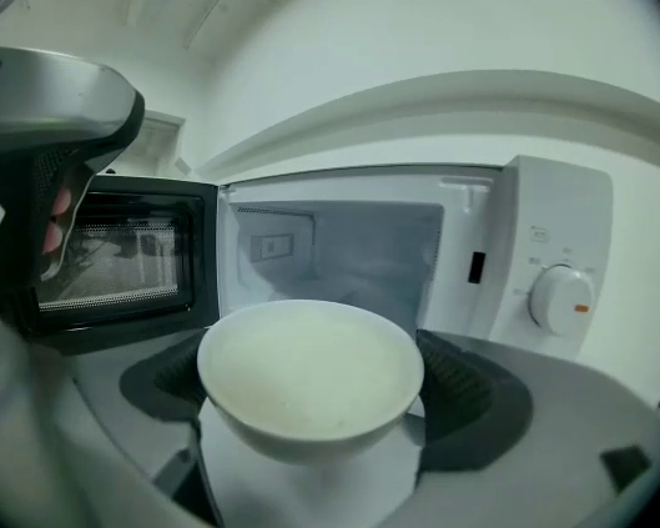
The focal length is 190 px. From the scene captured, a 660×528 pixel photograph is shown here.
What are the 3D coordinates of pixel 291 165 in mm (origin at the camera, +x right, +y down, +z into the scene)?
(-205, -532, 923)

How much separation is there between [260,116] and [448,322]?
127.5 cm

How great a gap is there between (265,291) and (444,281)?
0.306 m

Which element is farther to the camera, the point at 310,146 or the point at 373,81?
the point at 310,146

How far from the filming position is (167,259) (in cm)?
20.9

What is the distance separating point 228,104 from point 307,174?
1.740 metres

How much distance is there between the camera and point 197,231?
229mm

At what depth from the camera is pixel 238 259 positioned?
0.975 feet

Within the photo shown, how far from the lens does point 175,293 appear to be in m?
0.224

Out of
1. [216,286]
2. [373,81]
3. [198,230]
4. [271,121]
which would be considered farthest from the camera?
[271,121]

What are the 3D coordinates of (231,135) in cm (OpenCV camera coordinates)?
(-71.7, -94.0, 109.2)

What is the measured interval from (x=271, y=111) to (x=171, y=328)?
43.59 inches

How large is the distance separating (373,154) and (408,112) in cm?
20.6

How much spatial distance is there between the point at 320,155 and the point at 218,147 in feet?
3.500

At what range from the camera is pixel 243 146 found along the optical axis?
1.061 m

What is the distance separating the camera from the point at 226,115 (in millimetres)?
1141

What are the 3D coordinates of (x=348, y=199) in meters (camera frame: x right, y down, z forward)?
(0.017, -0.056, 0.157)

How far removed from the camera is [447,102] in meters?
0.464

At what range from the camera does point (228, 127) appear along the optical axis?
111.8 cm

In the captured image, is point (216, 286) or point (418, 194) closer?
point (418, 194)

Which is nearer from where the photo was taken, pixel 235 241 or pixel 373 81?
pixel 235 241

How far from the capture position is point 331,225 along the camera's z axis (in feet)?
1.508

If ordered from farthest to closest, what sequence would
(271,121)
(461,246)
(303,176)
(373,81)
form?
(271,121) → (373,81) → (303,176) → (461,246)
